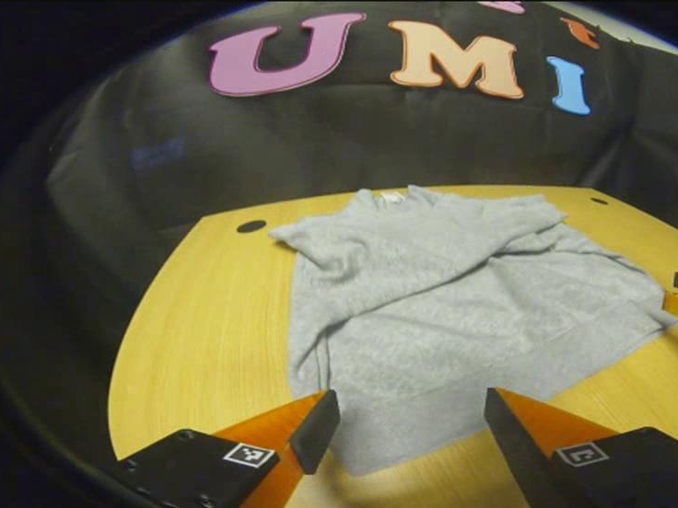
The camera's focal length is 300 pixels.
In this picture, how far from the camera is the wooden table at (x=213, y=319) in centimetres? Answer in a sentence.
The wooden table at (x=213, y=319) is at a depth of 28.5 centimetres.

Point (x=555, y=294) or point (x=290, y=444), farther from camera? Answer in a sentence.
Comparing how far point (x=555, y=294) and point (x=290, y=444) are from the camera, the farther is point (x=555, y=294).

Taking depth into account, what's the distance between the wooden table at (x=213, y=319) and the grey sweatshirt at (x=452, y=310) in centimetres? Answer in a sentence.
The actual distance between the wooden table at (x=213, y=319) and the grey sweatshirt at (x=452, y=310) is close to 23.8 centimetres.

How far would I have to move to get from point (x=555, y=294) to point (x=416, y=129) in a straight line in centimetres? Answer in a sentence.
The estimated distance from point (x=416, y=129) to point (x=555, y=294) is 58.5 centimetres.

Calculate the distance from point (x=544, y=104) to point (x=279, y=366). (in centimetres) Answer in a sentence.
The vector from point (x=544, y=104) to point (x=279, y=366) has a length of 84.7 centimetres.

